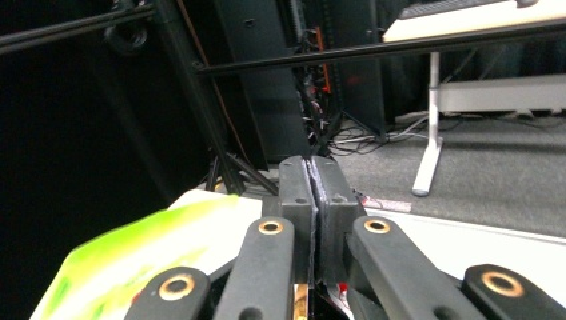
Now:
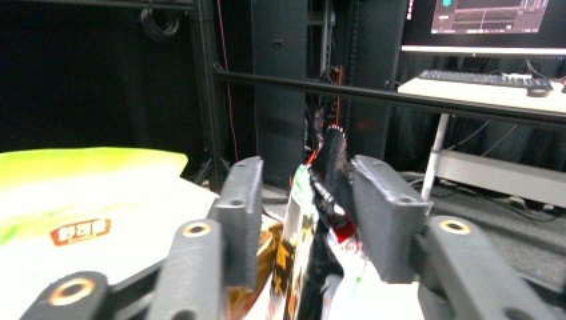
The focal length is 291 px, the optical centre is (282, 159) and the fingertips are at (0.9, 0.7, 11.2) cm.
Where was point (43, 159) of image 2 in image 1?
[112, 242]
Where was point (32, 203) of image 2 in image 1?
[110, 281]
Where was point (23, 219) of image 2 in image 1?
[106, 297]
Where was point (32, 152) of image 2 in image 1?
[101, 239]
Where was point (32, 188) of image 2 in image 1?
[107, 269]
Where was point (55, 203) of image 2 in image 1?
[129, 274]
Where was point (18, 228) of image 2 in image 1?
[104, 306]
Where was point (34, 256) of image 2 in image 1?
out of view
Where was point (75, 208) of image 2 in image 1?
[148, 271]
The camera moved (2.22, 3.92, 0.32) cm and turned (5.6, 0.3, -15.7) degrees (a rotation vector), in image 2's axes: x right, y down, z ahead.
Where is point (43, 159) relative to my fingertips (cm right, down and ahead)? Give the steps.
In image 1: (112, 242)
Lens distortion: small
Without the rotation = (112, 242) rotated by (-5.6, -0.3, 15.7) degrees = (85, 222)
Parallax in y = 222 - 159 = 63 px
Pixels from centre = 222 - 159 = 63 px
Depth = (focal length * move down - pixels from centre * move ahead) / parallax = (291 * 3.92 - 63 * 0.32) / 63 = (1140.72 - 20.16) / 63 = 1120.56 / 63 = 17.8 cm
Right of the camera: about -14.8 cm
Down from the camera: about 0.0 cm
Offset = (right, down, depth) - fingertips = (-14.8, 0.0, 17.8) - (0.9, 0.7, 11.2) = (-15.7, -0.7, 6.6) cm
If I closed now, would that point be between the fingertips? no
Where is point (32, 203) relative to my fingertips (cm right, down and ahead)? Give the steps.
In image 1: (110, 281)
Lens distortion: small
Without the rotation = (110, 281) rotated by (-5.6, -0.3, 15.7) degrees = (69, 261)
Parallax in y = 261 - 203 = 58 px
Pixels from centre = 261 - 159 = 102 px
Depth = (focal length * move down - pixels from centre * move ahead) / parallax = (291 * 3.92 - 102 * 0.32) / 58 = (1140.72 - 32.64) / 58 = 1108.08 / 58 = 19.1 cm
Right of the camera: about -16.6 cm
Down from the camera: about 2.9 cm
Offset = (right, down, depth) - fingertips = (-16.6, 2.9, 19.1) - (0.9, 0.7, 11.2) = (-17.5, 2.2, 7.9) cm
If I closed now, would that point be between the fingertips? no
